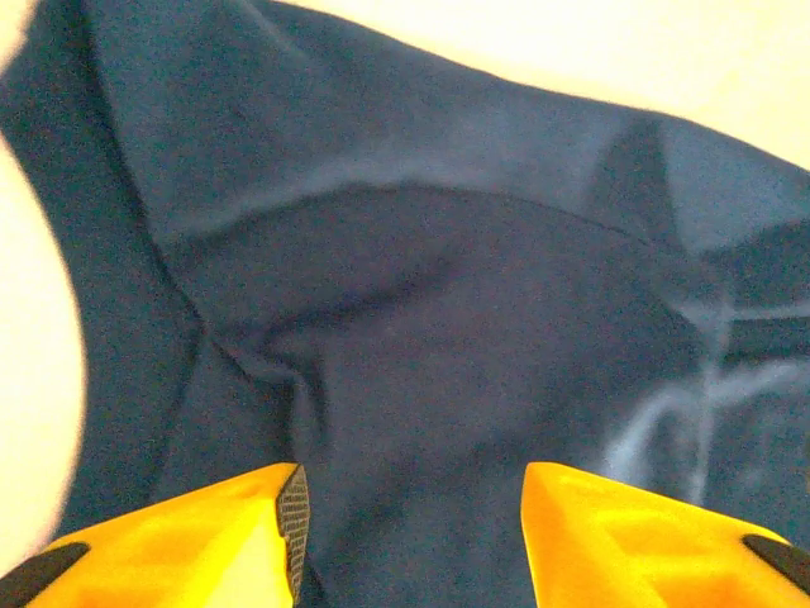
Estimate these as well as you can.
From the fingertips, the distance to the t-shirt located at 395,269 comes to 9.4 cm.
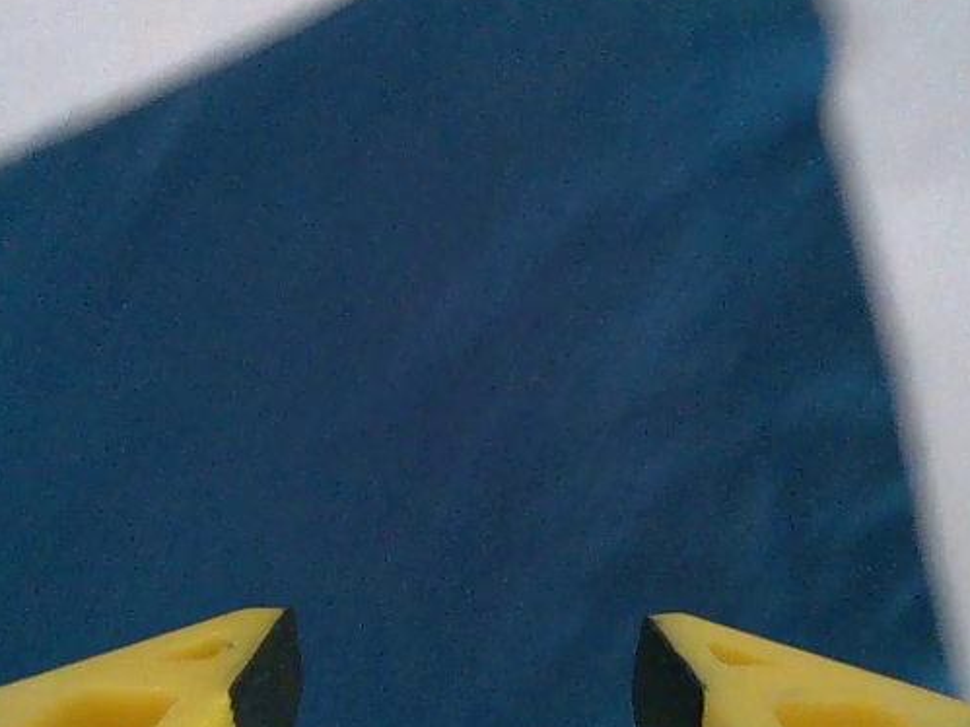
From the fingertips, the distance to the navy cloth located at 442,331 comes to 10.5 cm.
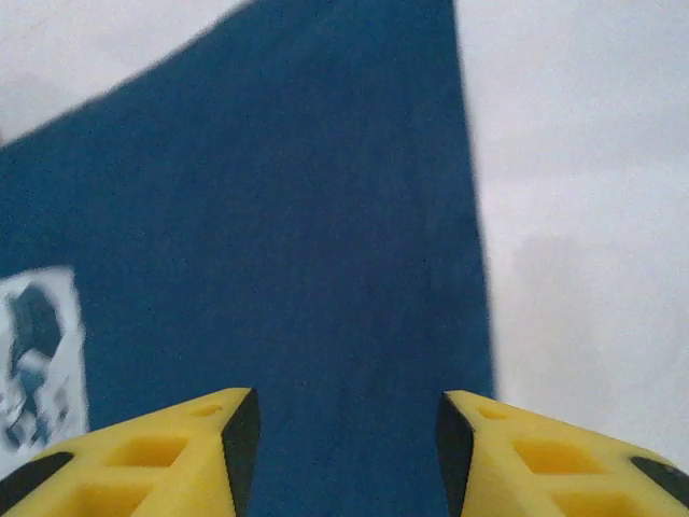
From the fingertips, the distance to the navy cloth located at 259,210 comes to 17.0 cm.
